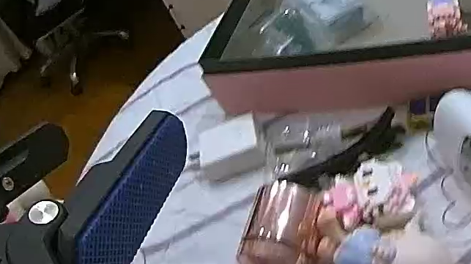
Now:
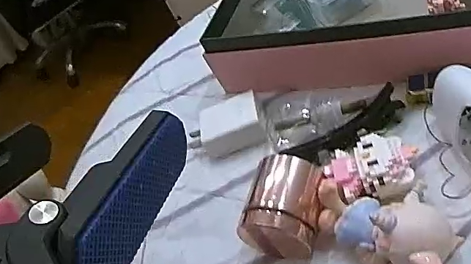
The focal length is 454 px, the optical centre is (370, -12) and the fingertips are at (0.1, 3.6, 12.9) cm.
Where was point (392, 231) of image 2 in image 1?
[391, 262]
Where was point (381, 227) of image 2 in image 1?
[380, 258]
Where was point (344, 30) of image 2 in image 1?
[344, 54]
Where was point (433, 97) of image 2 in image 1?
[434, 122]
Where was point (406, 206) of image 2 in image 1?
[406, 235]
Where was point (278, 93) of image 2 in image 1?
[278, 116]
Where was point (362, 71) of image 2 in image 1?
[362, 94]
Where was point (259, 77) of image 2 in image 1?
[259, 99]
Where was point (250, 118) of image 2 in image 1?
[250, 141]
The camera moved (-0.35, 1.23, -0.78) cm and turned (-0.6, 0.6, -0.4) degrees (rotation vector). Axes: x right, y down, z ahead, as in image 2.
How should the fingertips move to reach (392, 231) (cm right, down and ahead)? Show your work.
In image 1: (391, 262)
Lens distortion: too large to triangulate
Depth by eye ≈ 20.4 cm
Right of the camera ≈ 1.1 cm
Down from the camera ≈ 12.2 cm
Offset = (right, down, depth) - fingertips = (1.1, 12.2, 20.4) - (0.1, 3.6, 12.9) = (1.0, 8.6, 7.5) cm
If I closed now, would that point be between the fingertips? no
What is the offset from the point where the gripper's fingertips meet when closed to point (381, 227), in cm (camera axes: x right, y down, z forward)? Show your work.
In image 1: (380, 258)
Lens distortion: too large to triangulate
Depth by eye ≈ 20.5 cm
Right of the camera ≈ 0.5 cm
Down from the camera ≈ 12.0 cm
Offset = (right, down, depth) - fingertips = (0.5, 12.0, 20.5) - (0.1, 3.6, 12.9) = (0.4, 8.4, 7.6) cm
If I closed now, would that point be between the fingertips? no
